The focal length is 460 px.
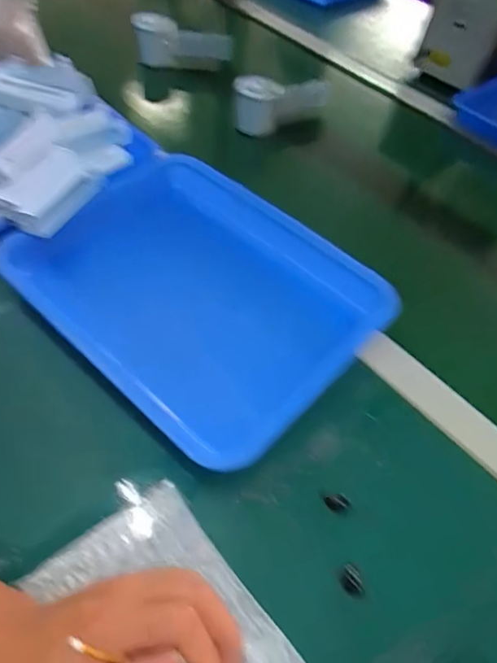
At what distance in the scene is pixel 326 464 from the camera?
0.369m

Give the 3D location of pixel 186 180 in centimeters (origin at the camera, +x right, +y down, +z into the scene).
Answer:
(-7.2, -17.4, 53.6)

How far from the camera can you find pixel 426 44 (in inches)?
31.13

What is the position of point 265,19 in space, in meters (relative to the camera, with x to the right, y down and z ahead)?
(0.032, -0.613, 0.936)

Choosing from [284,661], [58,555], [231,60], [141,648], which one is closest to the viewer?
[141,648]

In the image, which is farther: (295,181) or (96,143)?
(295,181)

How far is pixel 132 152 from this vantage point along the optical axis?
569 millimetres

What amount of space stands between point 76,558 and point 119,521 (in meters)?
0.037

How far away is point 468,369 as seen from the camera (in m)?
0.574

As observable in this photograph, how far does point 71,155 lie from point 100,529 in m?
0.393

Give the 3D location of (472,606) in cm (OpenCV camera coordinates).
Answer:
(15.7, 19.4, 31.7)

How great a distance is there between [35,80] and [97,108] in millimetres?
74

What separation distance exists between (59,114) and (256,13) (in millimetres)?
543

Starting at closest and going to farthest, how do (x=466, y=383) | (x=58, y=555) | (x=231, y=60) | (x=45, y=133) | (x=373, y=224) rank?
(x=58, y=555), (x=45, y=133), (x=466, y=383), (x=231, y=60), (x=373, y=224)

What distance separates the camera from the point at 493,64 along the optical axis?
34.60 inches

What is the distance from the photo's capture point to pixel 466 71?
2.623ft

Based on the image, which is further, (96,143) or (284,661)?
(96,143)

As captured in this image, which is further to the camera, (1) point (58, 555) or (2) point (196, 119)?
(2) point (196, 119)

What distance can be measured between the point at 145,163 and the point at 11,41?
30.1 cm

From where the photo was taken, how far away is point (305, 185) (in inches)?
34.24

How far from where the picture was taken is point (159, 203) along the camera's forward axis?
54.6 cm

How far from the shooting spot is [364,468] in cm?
37.3

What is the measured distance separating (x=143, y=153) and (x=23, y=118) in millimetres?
140
